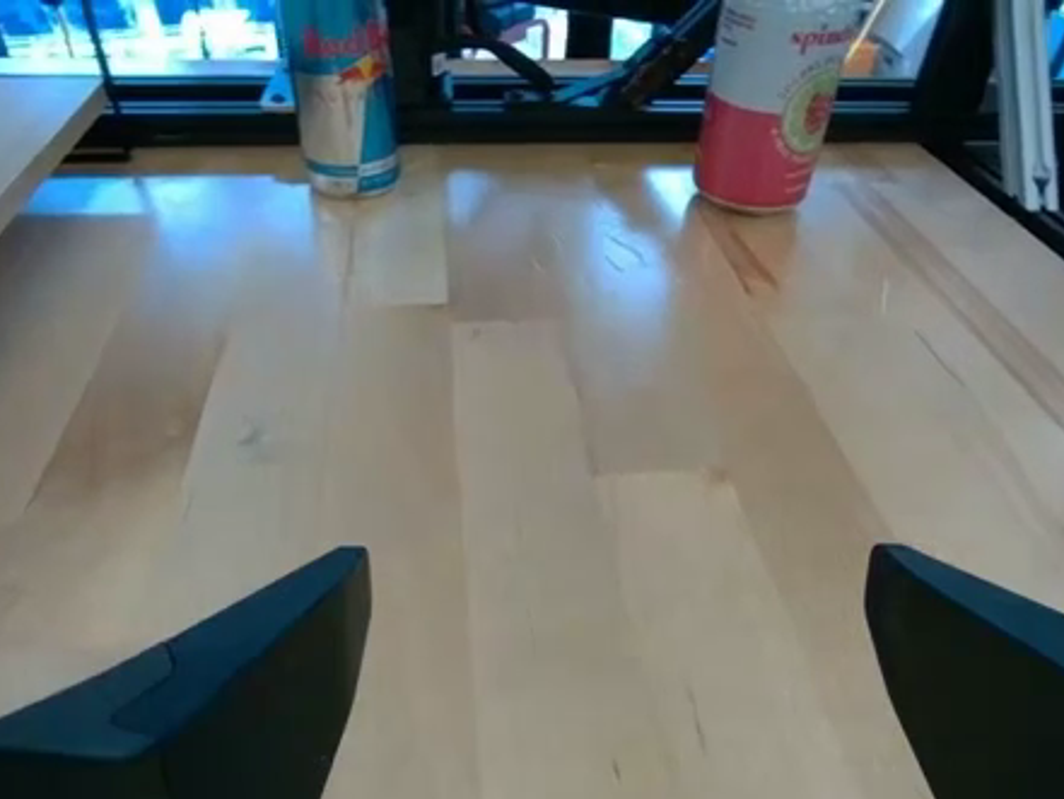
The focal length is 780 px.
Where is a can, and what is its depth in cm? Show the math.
Pixel: (336, 51)
Edge pixels: (297, 101), (395, 90)
Size in the image = sqrt((395 - 297)^2 + (101 - 90)^2) = 99 px
Actual size: about 5.1 cm
Distance from the camera = focal length * actual size / size in the image = 780 * 5.1 / 99 = 40.2 cm
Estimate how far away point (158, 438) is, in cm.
27.7
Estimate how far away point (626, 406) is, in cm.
30.3
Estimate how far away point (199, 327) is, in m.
0.329
